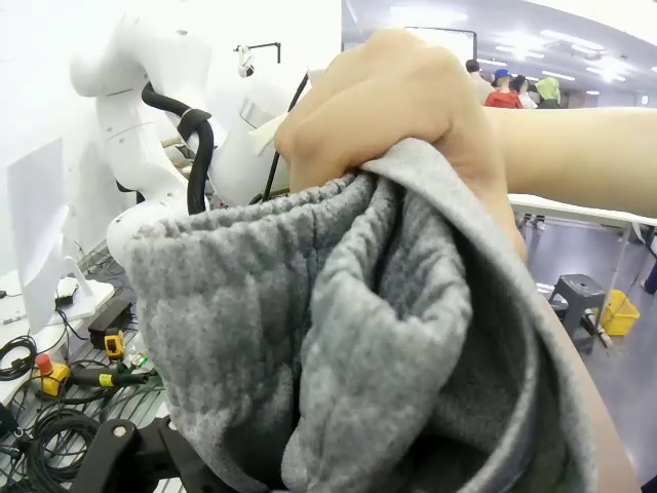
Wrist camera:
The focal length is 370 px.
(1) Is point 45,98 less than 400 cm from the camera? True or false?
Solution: True
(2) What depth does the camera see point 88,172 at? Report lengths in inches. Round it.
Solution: Maybe 110 in.
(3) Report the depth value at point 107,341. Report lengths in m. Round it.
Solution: Estimated at 0.76 m.
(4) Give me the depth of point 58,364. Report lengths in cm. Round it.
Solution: 68 cm.
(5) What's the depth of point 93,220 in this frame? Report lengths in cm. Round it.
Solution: The camera is 297 cm from point 93,220.
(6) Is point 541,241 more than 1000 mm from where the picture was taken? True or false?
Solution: True
